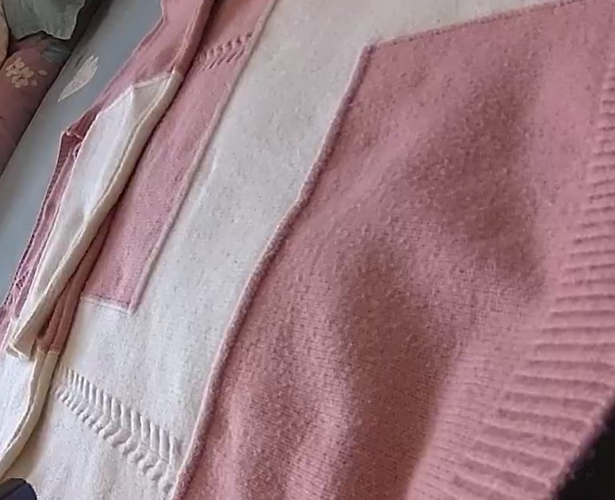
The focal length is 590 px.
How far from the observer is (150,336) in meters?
0.270

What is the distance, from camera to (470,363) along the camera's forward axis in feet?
0.503

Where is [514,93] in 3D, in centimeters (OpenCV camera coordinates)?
(7.0, -5.4, 18.6)

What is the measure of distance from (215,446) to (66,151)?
1.388 ft

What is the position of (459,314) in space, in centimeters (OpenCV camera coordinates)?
(4.3, 1.7, 16.4)

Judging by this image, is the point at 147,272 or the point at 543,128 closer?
the point at 543,128

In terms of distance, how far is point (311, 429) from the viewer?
0.571ft

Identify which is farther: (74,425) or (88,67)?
(88,67)

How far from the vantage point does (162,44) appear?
45.7 cm

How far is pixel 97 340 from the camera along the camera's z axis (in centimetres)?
31.3

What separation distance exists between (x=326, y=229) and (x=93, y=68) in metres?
0.595

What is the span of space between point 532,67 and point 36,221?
1.556 feet

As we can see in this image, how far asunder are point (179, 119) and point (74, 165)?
144 mm

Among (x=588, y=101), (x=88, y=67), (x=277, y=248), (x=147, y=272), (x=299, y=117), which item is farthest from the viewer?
(x=88, y=67)

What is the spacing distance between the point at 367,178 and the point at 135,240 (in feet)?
0.561

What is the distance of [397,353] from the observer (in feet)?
0.555

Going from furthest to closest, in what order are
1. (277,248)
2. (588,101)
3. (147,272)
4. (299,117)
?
1. (147,272)
2. (299,117)
3. (277,248)
4. (588,101)

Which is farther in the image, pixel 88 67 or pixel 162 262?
pixel 88 67

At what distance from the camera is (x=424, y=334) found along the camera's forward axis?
0.168 m

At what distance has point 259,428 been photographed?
18.7cm

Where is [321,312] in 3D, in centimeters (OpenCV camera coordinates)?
(0.5, 2.0, 19.3)

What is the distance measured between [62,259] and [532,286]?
0.313 meters

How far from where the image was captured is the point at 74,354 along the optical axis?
332 millimetres
